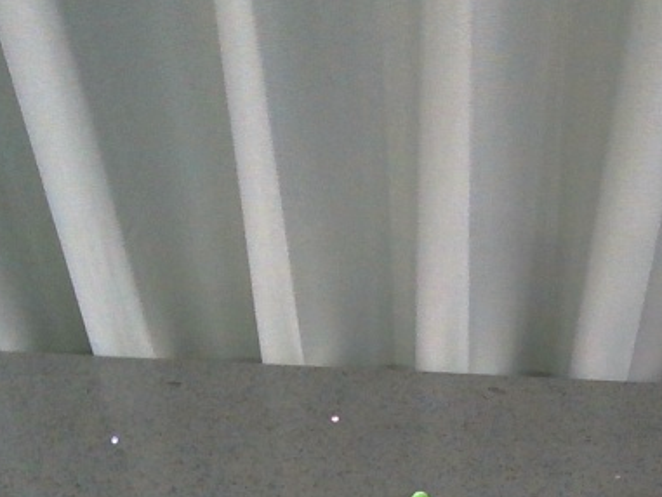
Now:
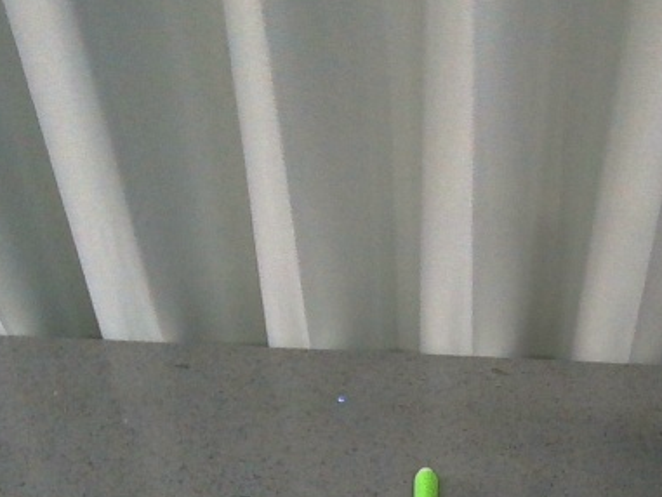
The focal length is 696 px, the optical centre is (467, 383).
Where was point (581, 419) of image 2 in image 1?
[579, 439]
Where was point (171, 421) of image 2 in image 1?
[160, 440]
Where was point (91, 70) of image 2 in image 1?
[81, 83]
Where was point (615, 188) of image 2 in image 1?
[615, 205]
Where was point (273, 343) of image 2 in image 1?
[267, 359]
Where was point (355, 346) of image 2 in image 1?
[350, 362]
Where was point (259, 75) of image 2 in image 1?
[252, 89]
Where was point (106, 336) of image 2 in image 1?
[97, 352]
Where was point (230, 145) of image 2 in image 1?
[223, 158]
